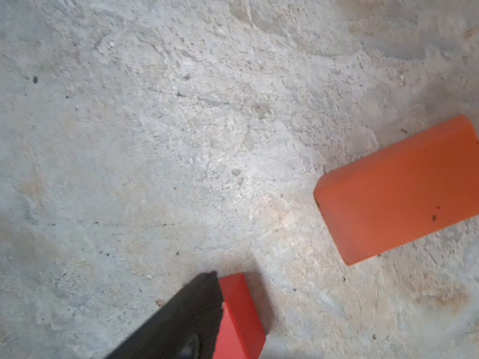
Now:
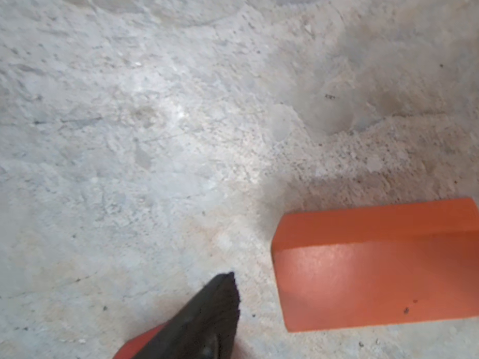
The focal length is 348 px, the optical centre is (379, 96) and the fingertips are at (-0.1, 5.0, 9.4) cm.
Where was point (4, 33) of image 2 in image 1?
[180, 25]
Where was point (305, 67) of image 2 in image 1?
[392, 105]
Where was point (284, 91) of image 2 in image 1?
[371, 118]
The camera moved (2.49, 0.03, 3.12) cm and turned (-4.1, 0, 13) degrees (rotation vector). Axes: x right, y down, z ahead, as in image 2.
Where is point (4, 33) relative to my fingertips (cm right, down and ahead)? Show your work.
Same point in image 1: (180, 25)
Lens distortion: small
With the camera's turn undone = (180, 25) rotated by (4.1, 0, -13) degrees = (164, 46)
Disparity in x = 164 - 4 = 160 px
Pixels from centre = 164 - 379 = -215 px
Depth = (focal length * move right - pixels from centre * move ahead) / disparity = (348 * 2.49 - (-215) * 3.12) / 160 = (866.52 - (-670.8)) / 160 = 1537.32 / 160 = 9.6 cm
Right of the camera = (x - centre x) * depth / focal length = (4 - 379) * 9.6 / 348 = -10.3 cm
Down from the camera = (y - centre y) * depth / focal length = (33 - 96) * 9.6 / 348 = -1.7 cm
From the fingertips = (right, down, depth) - fingertips = (-10.3, -1.7, 9.6) - (-0.1, 5.0, 9.4) = (-10.2, -6.7, 0.2) cm
Between the fingers? no
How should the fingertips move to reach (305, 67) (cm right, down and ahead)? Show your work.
Same point in image 1: (392, 105)
Lens distortion: small
With the camera's turn undone = (392, 105) rotated by (4.1, 0, -13) degrees = (391, 77)
Disparity in x = 391 - 305 = 86 px
Pixels from centre = 391 - 379 = 12 px
Depth = (focal length * move right - pixels from centre * move ahead) / disparity = (348 * 2.49 - 12 * 3.12) / 86 = (866.52 - 37.44) / 86 = 829.08 / 86 = 9.6 cm
Right of the camera = (x - centre x) * depth / focal length = (305 - 379) * 9.6 / 348 = -2.0 cm
Down from the camera = (y - centre y) * depth / focal length = (67 - 96) * 9.6 / 348 = -0.8 cm
From the fingertips = (right, down, depth) - fingertips = (-2.0, -0.8, 9.6) - (-0.1, 5.0, 9.4) = (-1.9, -5.8, 0.2) cm
Between the fingers? no
